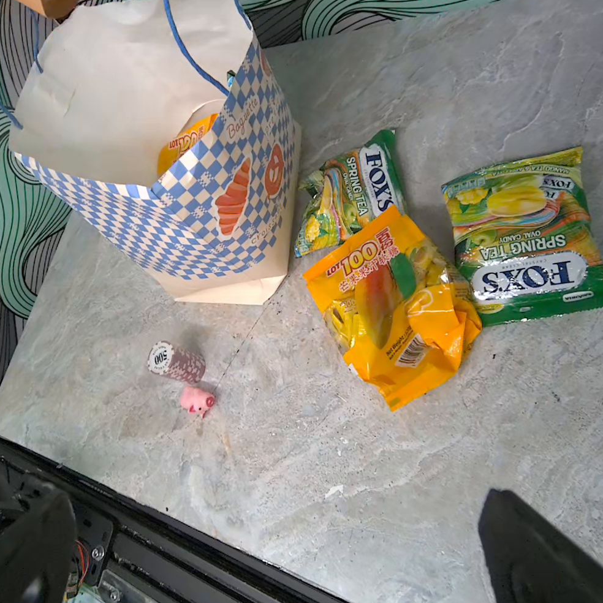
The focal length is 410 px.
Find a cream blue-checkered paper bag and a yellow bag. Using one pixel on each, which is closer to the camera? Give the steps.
Cream blue-checkered paper bag: pixel (118, 91), depth: about 55.5 cm
Yellow bag: pixel (391, 297), depth: about 41.1 cm
Compare the depths: 41.1 < 55.5
Closer: yellow bag
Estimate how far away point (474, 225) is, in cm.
43.5
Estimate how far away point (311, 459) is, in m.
0.456
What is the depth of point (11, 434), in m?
0.671
